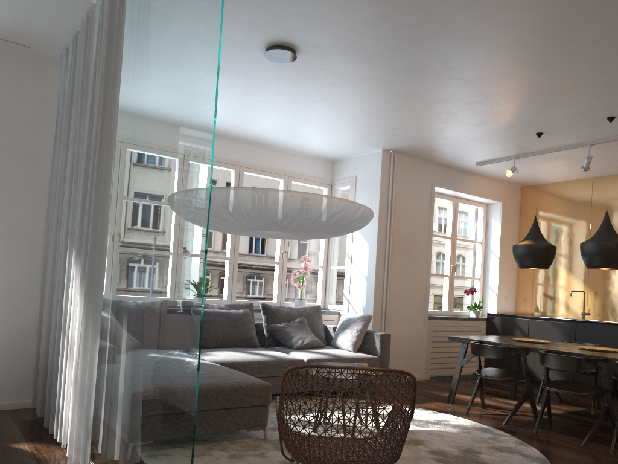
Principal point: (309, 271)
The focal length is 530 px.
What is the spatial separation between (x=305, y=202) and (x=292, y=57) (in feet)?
4.46

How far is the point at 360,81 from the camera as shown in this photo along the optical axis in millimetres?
4363

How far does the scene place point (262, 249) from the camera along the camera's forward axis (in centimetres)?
5540

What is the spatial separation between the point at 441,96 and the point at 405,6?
1.51 m

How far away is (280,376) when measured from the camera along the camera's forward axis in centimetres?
493

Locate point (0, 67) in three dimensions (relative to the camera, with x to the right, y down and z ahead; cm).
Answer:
(-236, -156, 408)

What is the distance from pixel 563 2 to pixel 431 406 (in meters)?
3.59

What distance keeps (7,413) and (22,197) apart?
1650mm

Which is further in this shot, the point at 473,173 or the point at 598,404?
the point at 473,173

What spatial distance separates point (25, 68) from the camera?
4.18 m

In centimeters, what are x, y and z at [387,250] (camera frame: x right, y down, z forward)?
(94, -26, 639)

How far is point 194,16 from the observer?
2234 mm

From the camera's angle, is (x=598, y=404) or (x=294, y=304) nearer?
(x=598, y=404)

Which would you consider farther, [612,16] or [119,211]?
[612,16]

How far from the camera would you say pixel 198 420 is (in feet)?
11.1

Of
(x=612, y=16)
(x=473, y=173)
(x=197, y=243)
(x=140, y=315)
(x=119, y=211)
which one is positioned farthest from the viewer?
(x=473, y=173)

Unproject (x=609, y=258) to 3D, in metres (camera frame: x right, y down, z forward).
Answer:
(2.62, -0.12, 4.65)

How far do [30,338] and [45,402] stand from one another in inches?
26.8

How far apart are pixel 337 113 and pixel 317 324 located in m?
2.35

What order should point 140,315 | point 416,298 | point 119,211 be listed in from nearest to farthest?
point 140,315
point 119,211
point 416,298

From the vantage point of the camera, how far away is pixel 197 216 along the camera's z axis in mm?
2067

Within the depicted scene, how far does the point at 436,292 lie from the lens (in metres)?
50.8

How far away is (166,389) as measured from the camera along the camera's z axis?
221cm
